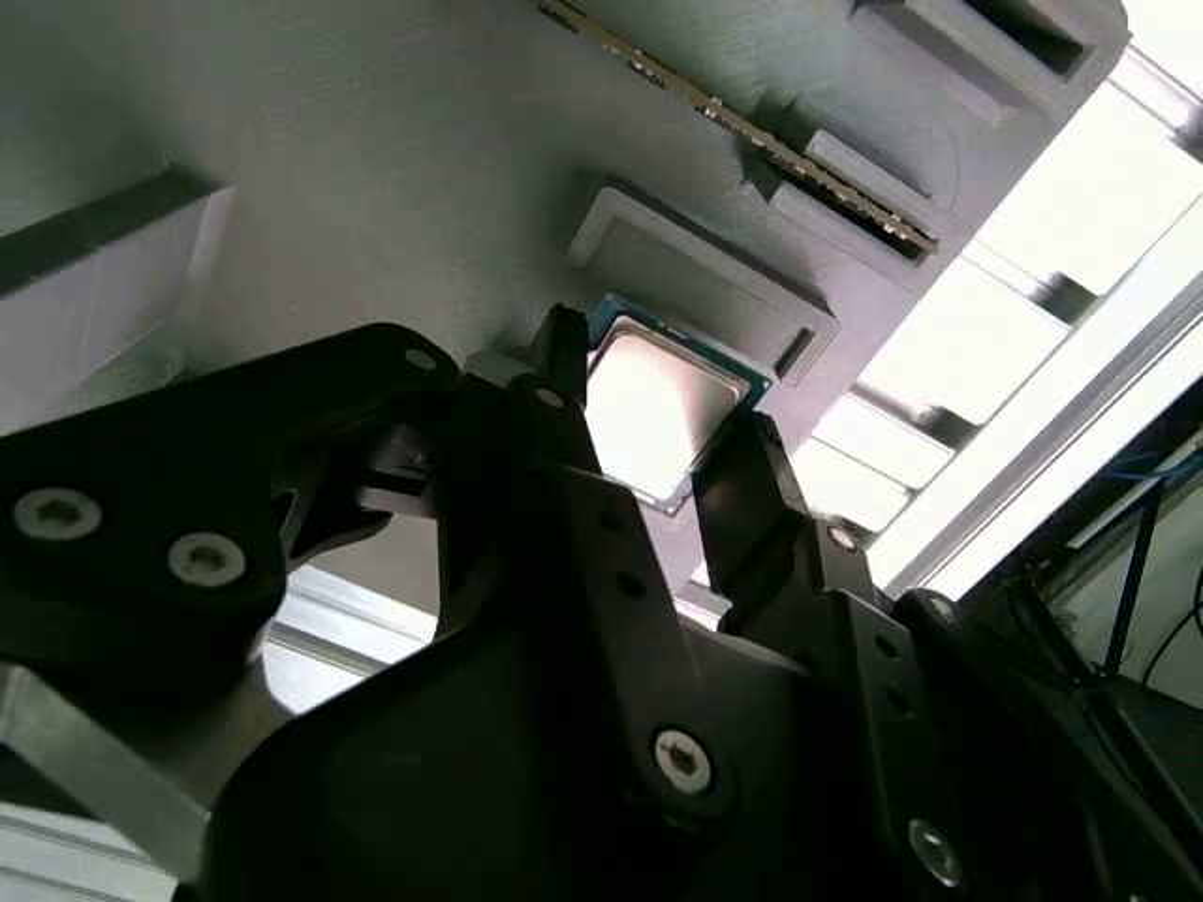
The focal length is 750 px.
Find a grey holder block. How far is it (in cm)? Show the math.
Pixel: (653, 258)
Opposite edges: (586, 218), (820, 354)
Apparent size = sqrt((820 - 586)^2 + (354 - 218)^2) = 271 px
Actual size ≈ 5.7 cm
Distance from the camera = focal length * actual size / apparent size = 750 * 5.7 / 271 = 15.8 cm
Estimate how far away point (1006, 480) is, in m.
0.200
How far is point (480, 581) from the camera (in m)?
0.093
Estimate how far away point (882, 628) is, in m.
0.096
